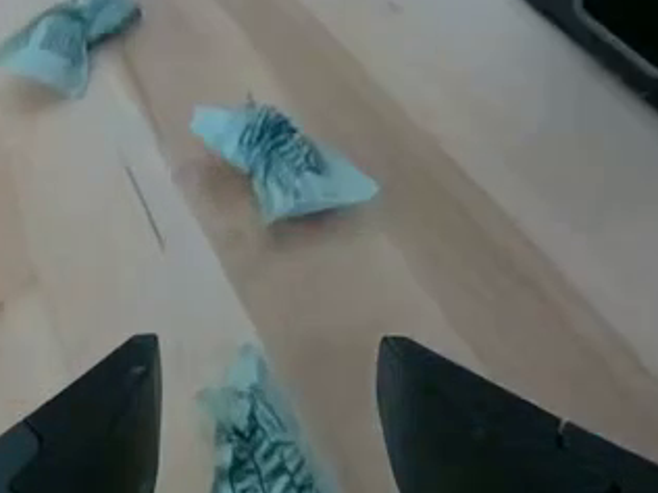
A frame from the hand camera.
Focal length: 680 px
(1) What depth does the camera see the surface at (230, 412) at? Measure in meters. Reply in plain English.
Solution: The distance between the lens and the surface at (230, 412) is 0.142 meters.
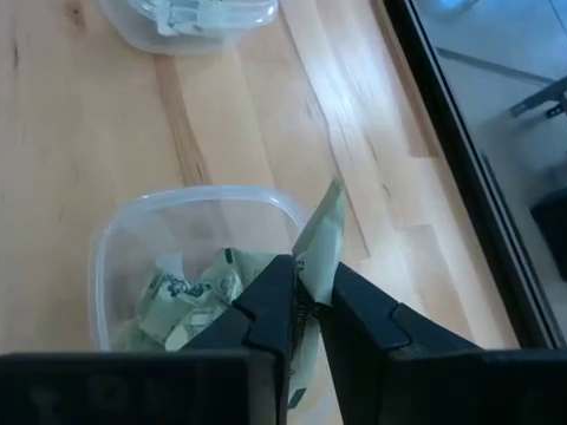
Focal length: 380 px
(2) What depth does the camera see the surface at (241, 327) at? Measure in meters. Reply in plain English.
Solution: The distance between the lens and the surface at (241, 327) is 0.066 meters.
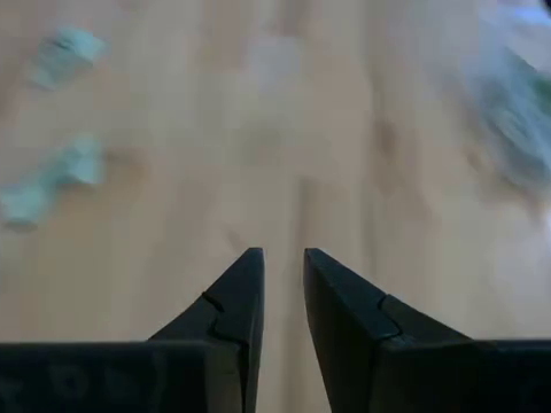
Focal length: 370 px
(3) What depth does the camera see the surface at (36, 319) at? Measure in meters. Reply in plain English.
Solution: The distance between the lens and the surface at (36, 319) is 0.164 meters.
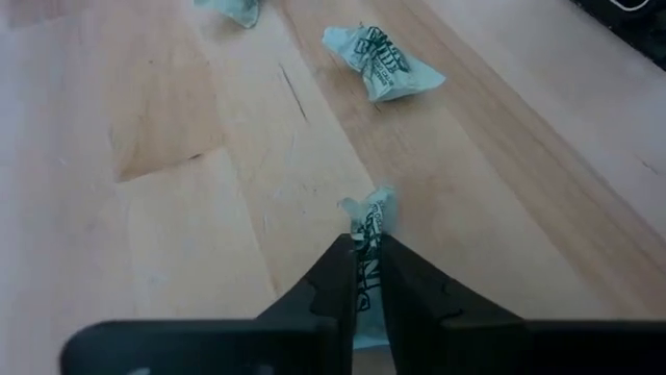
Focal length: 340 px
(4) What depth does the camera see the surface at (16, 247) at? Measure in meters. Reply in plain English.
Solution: The distance between the lens and the surface at (16, 247) is 0.118 meters.
